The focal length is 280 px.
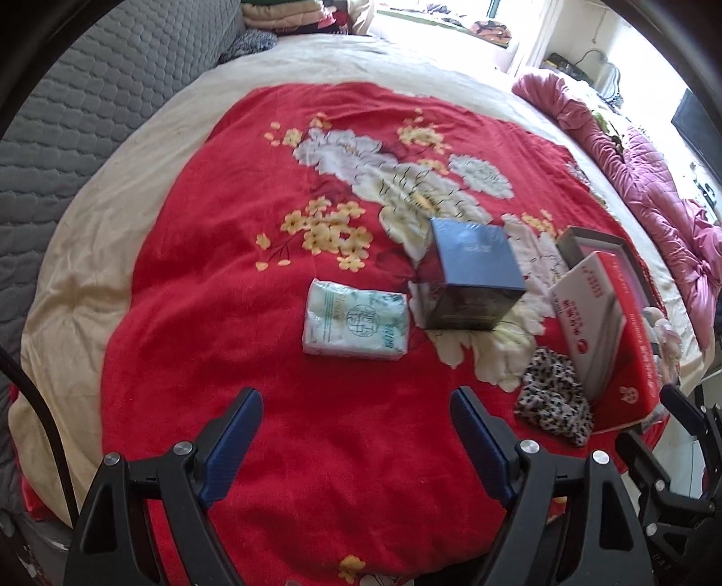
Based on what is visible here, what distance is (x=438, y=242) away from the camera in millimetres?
211

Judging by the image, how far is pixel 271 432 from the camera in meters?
0.181

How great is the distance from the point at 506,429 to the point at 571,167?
74.8 cm

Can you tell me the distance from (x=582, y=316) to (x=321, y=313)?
0.859 feet

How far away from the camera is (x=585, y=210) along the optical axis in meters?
0.379

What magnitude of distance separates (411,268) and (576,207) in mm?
410

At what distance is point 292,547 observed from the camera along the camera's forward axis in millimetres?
136

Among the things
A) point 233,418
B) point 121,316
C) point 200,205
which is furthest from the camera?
point 200,205

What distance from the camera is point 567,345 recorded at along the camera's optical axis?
0.796 ft

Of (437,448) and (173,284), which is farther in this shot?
(173,284)

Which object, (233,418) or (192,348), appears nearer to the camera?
(233,418)

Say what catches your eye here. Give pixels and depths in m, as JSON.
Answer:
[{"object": "dark box", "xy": [474, 279], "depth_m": 0.196}, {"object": "red blanket", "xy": [190, 315], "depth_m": 0.198}, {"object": "tissue pack", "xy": [357, 320], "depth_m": 0.205}]

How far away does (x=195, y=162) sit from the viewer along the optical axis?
279 millimetres

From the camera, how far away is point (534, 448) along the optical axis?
0.229 ft

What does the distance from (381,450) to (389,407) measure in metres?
0.035

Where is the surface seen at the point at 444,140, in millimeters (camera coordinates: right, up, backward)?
(150, 304, -396)

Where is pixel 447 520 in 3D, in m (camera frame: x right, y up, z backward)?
(0.069, -0.157, -0.162)

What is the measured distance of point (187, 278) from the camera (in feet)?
0.754
